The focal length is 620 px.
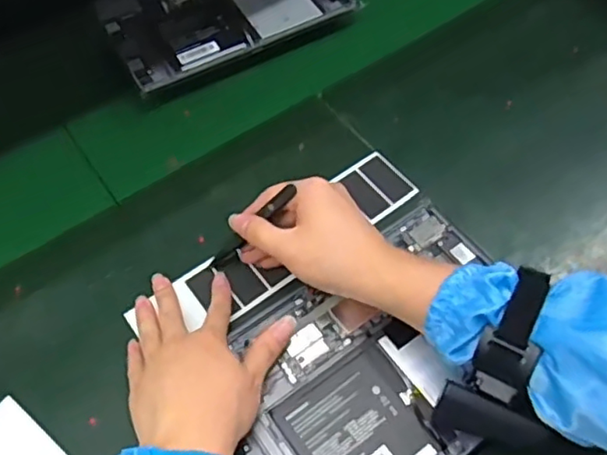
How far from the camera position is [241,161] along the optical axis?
0.57 meters

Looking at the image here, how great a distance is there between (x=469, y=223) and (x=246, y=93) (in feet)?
0.84

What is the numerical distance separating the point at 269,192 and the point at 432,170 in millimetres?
173

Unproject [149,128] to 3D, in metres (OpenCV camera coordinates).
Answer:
(-0.155, -0.099, 0.612)

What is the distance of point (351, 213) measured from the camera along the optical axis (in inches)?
17.67

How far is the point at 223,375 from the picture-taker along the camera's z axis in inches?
15.71

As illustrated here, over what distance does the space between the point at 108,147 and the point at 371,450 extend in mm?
373

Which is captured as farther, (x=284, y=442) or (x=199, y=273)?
(x=199, y=273)

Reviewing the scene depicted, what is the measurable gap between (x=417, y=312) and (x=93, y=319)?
0.838 feet

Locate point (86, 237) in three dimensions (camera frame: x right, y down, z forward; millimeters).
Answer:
(-188, 8, 526)

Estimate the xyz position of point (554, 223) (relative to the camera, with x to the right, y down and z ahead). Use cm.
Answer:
(21.4, -0.4, 53.7)

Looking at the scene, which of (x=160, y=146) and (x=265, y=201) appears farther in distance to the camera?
(x=160, y=146)

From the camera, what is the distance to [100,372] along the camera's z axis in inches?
18.50

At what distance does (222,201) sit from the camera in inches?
21.52

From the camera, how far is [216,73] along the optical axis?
0.62 meters

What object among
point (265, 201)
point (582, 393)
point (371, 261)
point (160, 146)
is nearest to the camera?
point (582, 393)

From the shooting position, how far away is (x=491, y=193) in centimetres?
55.6

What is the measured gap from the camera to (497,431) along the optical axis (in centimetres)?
41.6

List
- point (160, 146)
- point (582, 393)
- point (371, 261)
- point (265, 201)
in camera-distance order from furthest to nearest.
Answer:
point (160, 146), point (265, 201), point (371, 261), point (582, 393)

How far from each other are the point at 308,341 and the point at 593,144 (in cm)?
34.1

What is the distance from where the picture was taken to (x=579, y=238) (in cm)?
52.3

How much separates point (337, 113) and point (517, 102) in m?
0.18

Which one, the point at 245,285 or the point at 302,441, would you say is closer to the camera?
the point at 302,441
